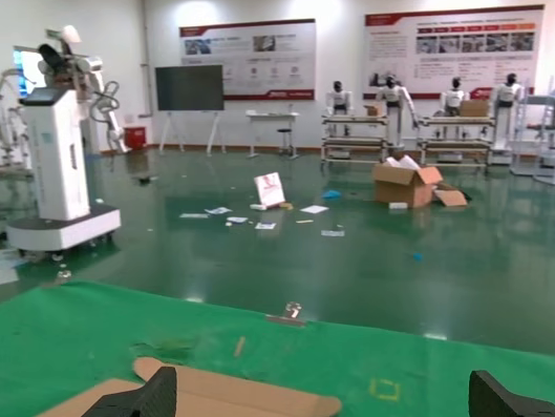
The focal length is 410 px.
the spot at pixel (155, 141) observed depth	8.72m
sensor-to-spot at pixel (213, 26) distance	7.60m
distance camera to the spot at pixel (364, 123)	6.62m
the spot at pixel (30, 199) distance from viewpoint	4.79m
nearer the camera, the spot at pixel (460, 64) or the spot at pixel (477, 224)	the spot at pixel (477, 224)
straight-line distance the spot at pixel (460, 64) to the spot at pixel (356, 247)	4.67m
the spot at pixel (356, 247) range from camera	3.49m
